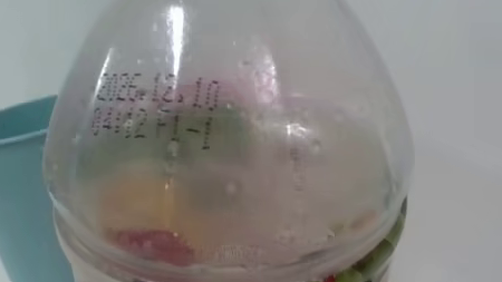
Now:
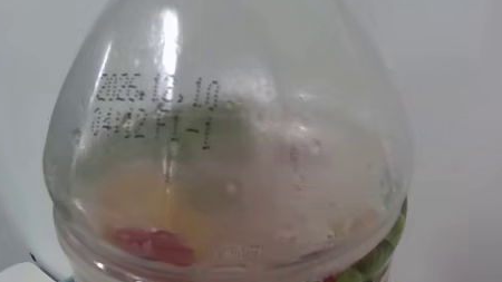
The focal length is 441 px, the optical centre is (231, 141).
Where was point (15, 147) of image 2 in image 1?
out of view
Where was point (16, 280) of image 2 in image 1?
out of view
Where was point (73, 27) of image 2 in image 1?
out of view
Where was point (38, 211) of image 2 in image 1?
out of view
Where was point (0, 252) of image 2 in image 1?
out of view
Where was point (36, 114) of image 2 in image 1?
out of view
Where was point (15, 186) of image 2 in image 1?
out of view
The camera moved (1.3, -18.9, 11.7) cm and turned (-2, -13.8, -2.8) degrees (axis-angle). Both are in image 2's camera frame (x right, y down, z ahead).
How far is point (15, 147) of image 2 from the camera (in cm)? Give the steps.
In image 1: out of view, so can't triangulate
Depth by eye ≈ 62.3 cm
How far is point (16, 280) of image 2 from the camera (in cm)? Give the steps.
In image 1: out of view, so can't triangulate
Depth by eye ≈ 82.1 cm
